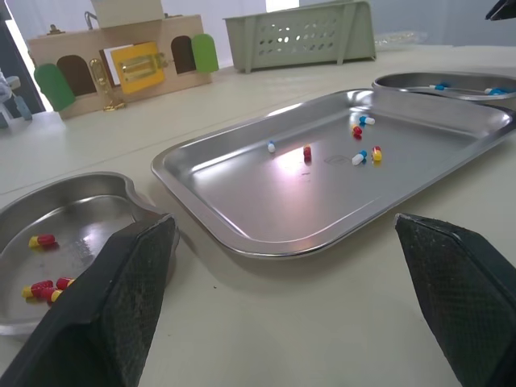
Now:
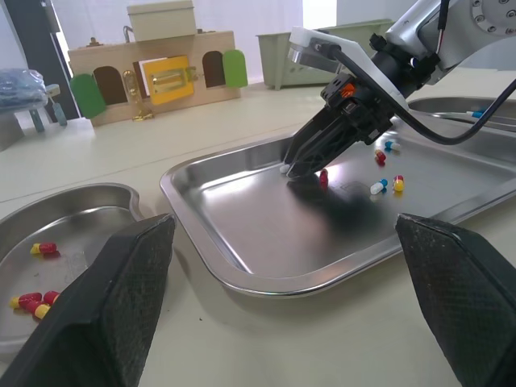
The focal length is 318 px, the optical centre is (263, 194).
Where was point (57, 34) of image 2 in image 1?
[7, 22]
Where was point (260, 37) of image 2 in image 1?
[227, 20]
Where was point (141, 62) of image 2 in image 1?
[107, 50]
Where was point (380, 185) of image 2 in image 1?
[361, 156]
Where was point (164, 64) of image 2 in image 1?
[131, 51]
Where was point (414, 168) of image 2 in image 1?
[387, 140]
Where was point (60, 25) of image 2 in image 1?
[11, 12]
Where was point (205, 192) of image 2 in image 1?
[196, 174]
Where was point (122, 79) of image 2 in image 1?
[89, 68]
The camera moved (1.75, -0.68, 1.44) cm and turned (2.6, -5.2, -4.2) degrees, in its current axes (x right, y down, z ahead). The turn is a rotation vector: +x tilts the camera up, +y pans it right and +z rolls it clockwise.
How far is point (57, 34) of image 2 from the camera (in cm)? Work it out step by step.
Match in image 1: (7, 22)
Lens distortion: too large to triangulate
Depth by eye ≈ 72.7 cm
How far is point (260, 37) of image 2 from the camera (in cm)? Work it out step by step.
Match in image 1: (227, 20)
Lens distortion: small
Without the rotation = (227, 20) rotated by (-2.6, 5.2, 4.2) degrees = (268, 38)
Disparity in x = 268 − 260 = 8 px, too small to triangulate
Depth by eye ≈ 67.2 cm
